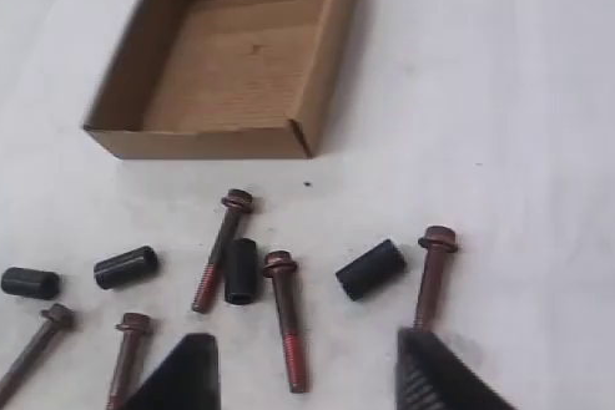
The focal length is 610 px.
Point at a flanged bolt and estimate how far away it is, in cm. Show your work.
Pixel: (280, 264)
Endpoints: (278, 250), (291, 392)
Apparent size = sqrt((291 - 278)^2 + (392 - 250)^2) = 143 px
Physical size: about 7.4 cm
Distance from the camera = focal length * physical size / apparent size = 610 * 7.4 / 143 = 31.6 cm
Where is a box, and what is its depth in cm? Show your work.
Pixel: (223, 67)
Endpoints: (119, 46), (342, 46)
Apparent size = 342 - 119 = 223 px
Physical size: about 15.4 cm
Distance from the camera = focal length * physical size / apparent size = 610 * 15.4 / 223 = 42.1 cm
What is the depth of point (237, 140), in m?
0.37
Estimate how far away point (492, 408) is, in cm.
8.7
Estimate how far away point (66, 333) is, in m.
0.37
